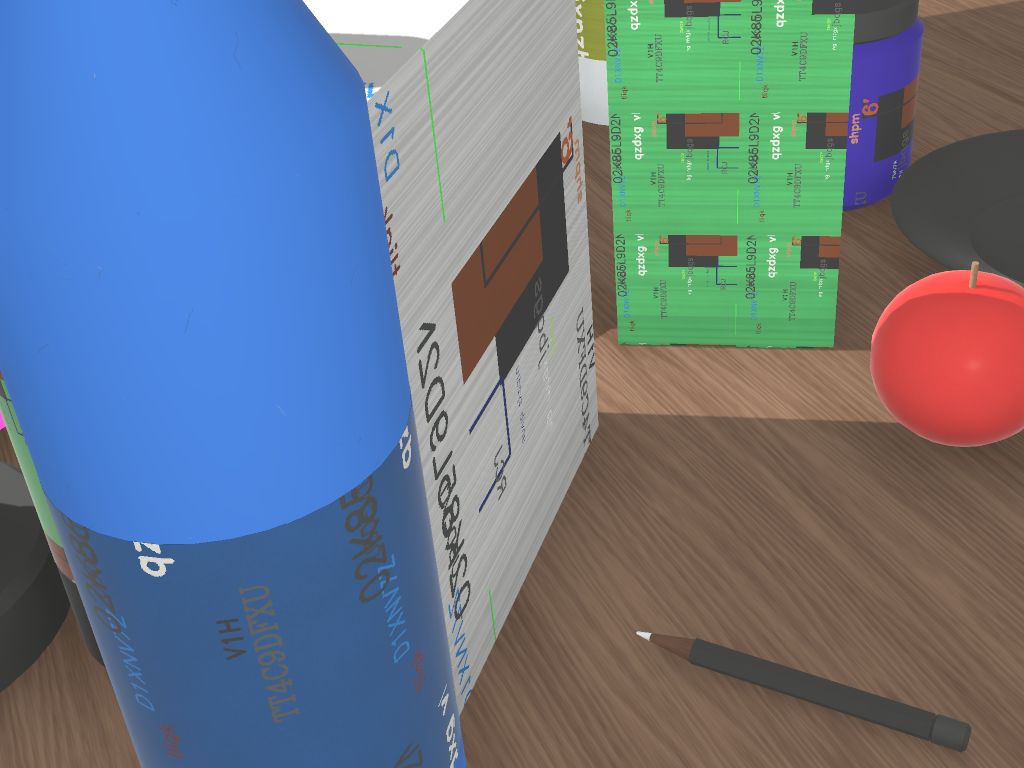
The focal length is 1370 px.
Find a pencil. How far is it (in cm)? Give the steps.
Pixel: (819, 691)
Edges: (638, 634), (968, 739)
Size in the image = √((968 − 638)² + (739 − 634)²) = 346 px
Real size ≈ 10.9 cm
Distance = focal length × real size / size in the image = 1370 × 10.9 / 346 = 43.2 cm
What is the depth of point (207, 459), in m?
0.28
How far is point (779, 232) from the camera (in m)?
0.57
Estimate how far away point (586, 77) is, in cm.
79.8
